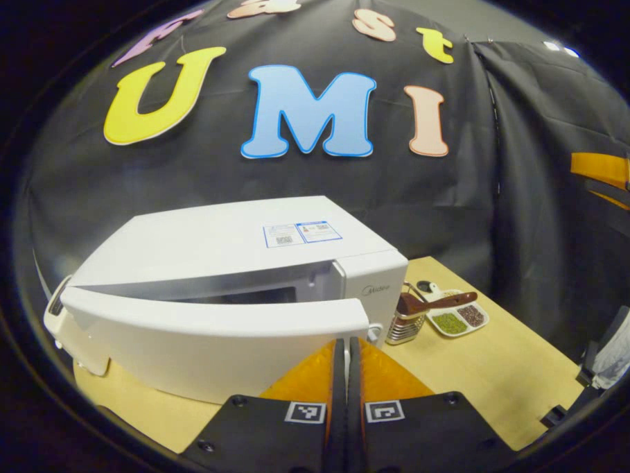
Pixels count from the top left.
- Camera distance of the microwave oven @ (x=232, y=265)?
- 201 mm
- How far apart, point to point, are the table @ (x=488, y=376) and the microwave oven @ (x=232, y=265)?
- 514 mm
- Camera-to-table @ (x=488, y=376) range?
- 250 mm
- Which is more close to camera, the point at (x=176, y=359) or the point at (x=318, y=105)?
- The point at (x=176, y=359)
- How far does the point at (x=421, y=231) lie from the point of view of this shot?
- 689 mm
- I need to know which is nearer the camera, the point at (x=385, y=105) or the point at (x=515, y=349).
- The point at (x=515, y=349)
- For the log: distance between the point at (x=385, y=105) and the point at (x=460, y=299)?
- 602 mm
